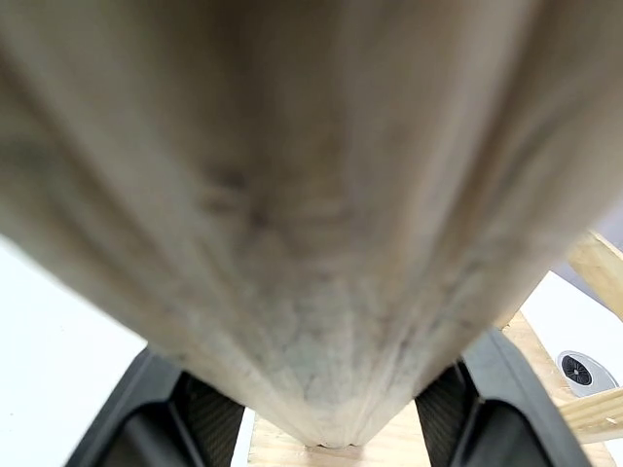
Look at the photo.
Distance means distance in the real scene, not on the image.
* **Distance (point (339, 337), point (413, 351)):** 0.017 metres
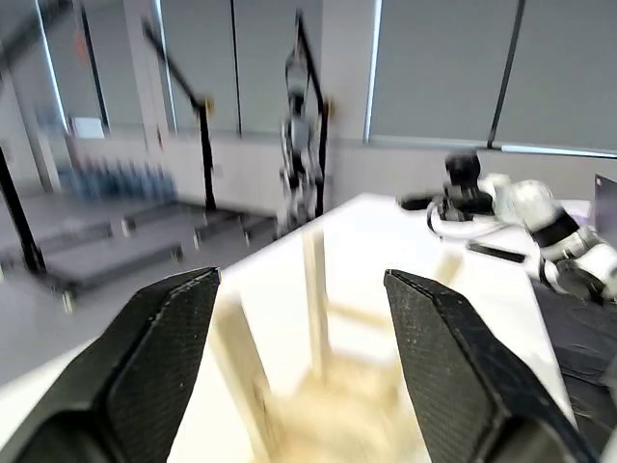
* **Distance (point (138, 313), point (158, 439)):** 0.029 metres
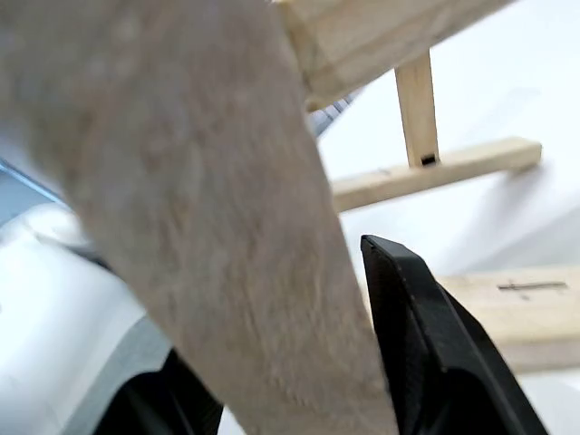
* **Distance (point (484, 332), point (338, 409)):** 0.037 metres
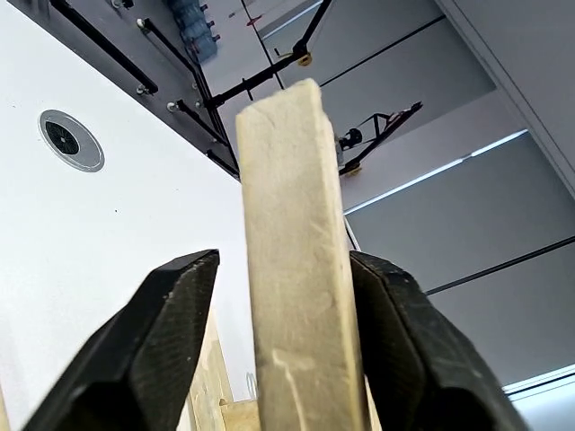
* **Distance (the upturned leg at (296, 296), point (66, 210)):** 0.232 metres
